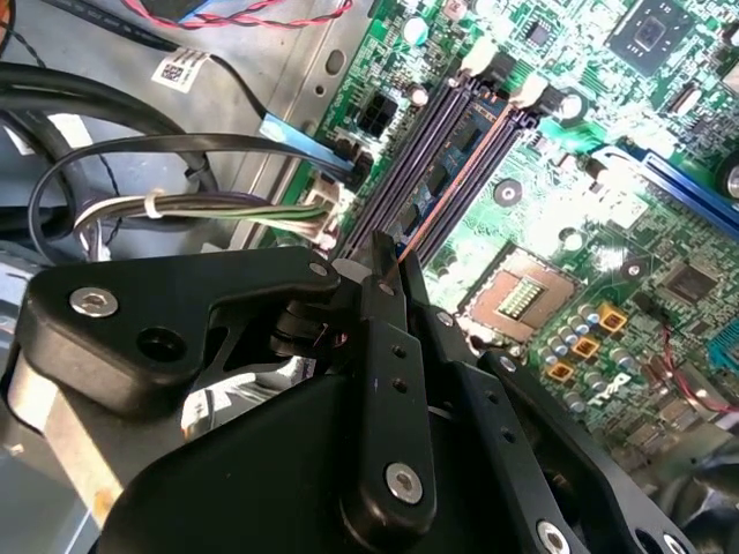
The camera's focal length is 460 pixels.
distance from camera to the ram at 400,256: 15.0 centimetres
depth of the surface at 415,226: 19.0 centimetres
the surface at 708,154 depth from viewpoint: 18.3 centimetres
camera-to-surface at 30,245 distance: 17.3 centimetres
